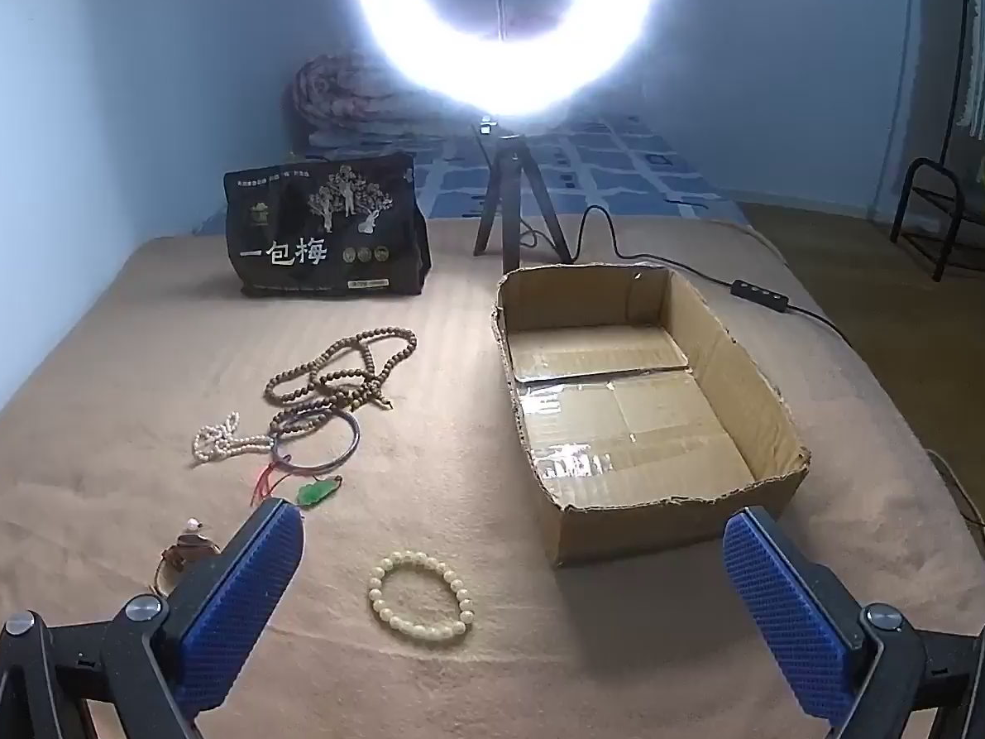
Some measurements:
Need the farther of the tan blanket at pixel 617,707 and the small tripod at pixel 511,161 from the camera.
the small tripod

Determine whether the cardboard box at pixel 653,427 is narrower than 0.11 m. Yes or no?
no

Camera-to-cardboard box at pixel 653,427 range?
approximately 0.379 m

How far from the camera would you say the black snack bag at pixel 308,225 is?
approximately 0.531 m

